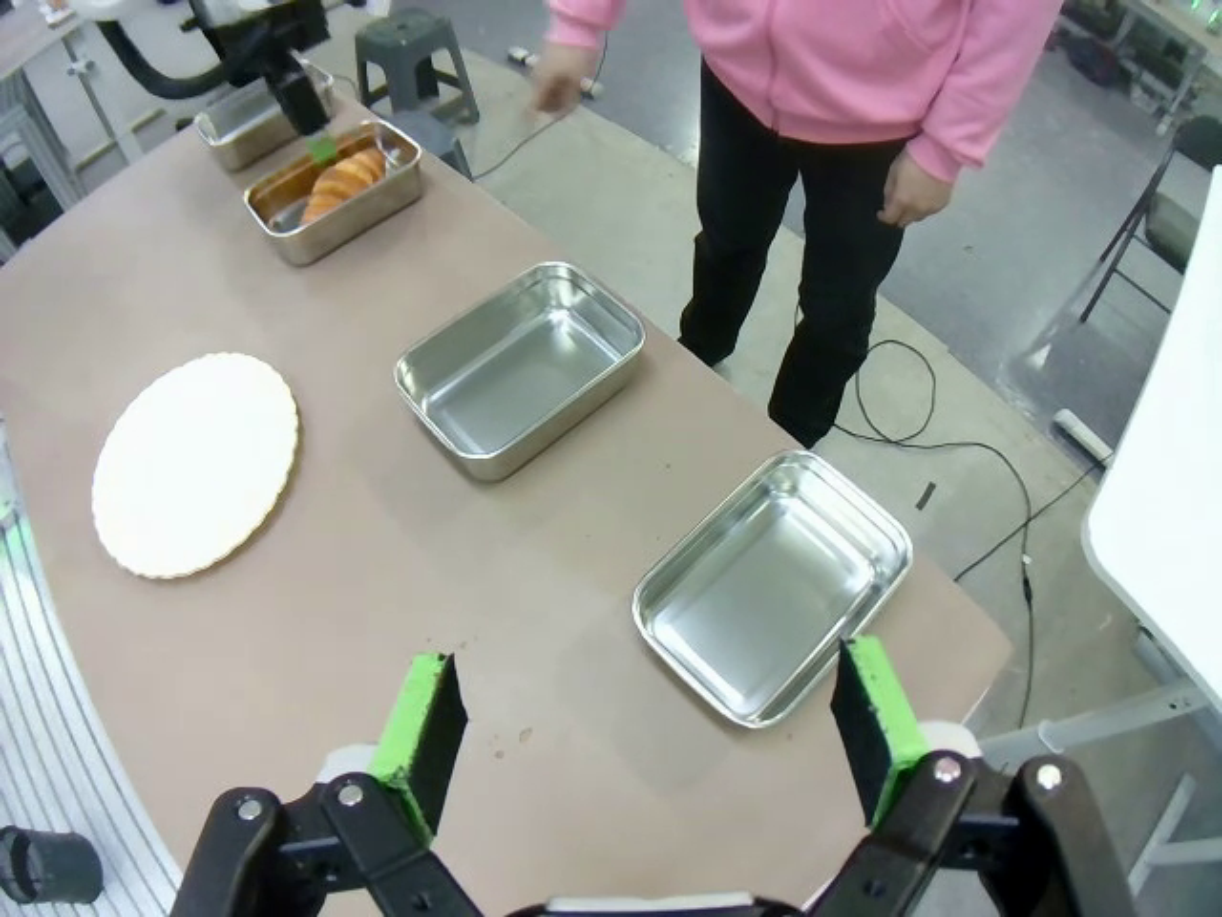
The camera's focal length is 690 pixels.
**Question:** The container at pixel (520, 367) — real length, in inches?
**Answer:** 7.5 inches

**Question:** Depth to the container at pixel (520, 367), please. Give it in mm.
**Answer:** 592 millimeters

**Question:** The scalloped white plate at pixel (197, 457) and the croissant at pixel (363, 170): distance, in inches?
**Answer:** 14.0 inches

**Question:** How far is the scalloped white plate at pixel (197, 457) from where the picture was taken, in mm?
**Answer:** 541 millimeters

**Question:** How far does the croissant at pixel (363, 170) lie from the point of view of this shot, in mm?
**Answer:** 669 millimeters

